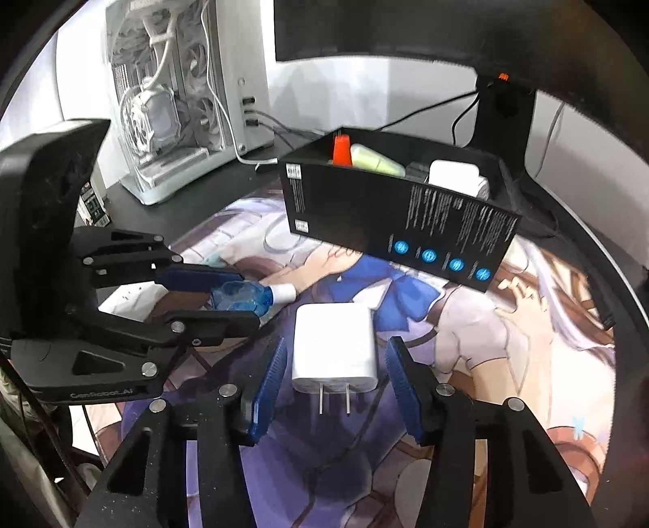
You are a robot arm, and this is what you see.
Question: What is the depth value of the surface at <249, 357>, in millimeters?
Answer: About 142 mm.

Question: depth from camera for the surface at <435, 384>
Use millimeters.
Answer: The depth is 79 mm.

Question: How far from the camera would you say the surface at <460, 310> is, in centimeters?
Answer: That's 15.9 cm.

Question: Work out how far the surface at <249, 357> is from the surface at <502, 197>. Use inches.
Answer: 8.4 in or so.

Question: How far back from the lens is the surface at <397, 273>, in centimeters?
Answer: The camera is 18.5 cm from the surface at <397, 273>.

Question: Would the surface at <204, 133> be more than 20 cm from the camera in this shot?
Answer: Yes

